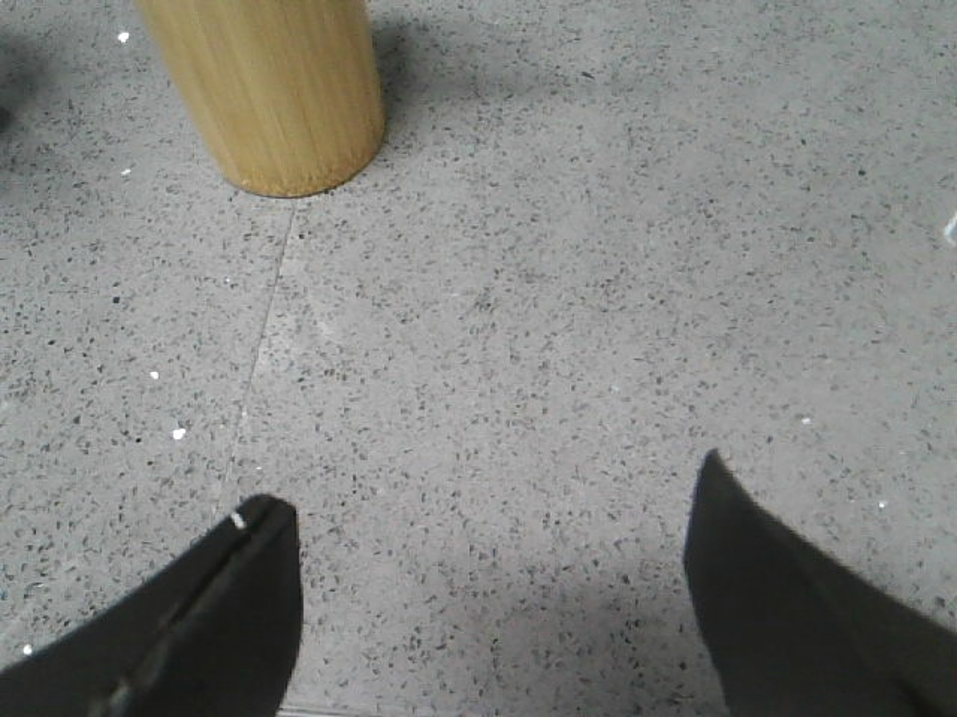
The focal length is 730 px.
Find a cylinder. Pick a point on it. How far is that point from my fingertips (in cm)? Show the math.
Where the fingertips would meet: at (492, 543), depth ≈ 11.7 cm
Cylinder: at (274, 75), depth ≈ 26.3 cm
Forward = object depth − fingertip depth = 26.3 − 11.7 = 14.6 cm
Right of the fingertips ≈ -7.4 cm
Down from the fingertips ≈ -12.6 cm
Distance = √(forward² + right² + down²) = √(14.6² + (-7.4)² + (-12.6)²) = 20.7 cm
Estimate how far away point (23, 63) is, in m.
0.370
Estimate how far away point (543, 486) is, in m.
0.250
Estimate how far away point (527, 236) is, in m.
0.303
